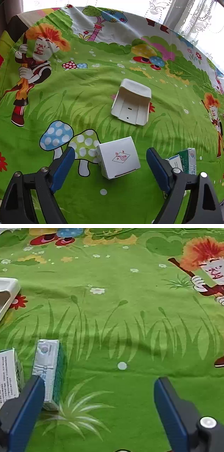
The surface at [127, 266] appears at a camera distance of 0.343 m.
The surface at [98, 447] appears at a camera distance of 0.194 m.
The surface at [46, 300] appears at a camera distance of 0.303 m.
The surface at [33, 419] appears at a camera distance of 0.095 m.
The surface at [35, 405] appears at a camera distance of 0.101 m.
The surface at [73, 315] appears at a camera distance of 0.284 m.
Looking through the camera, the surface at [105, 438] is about 0.199 m away.
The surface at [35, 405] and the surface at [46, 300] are 0.229 m apart.
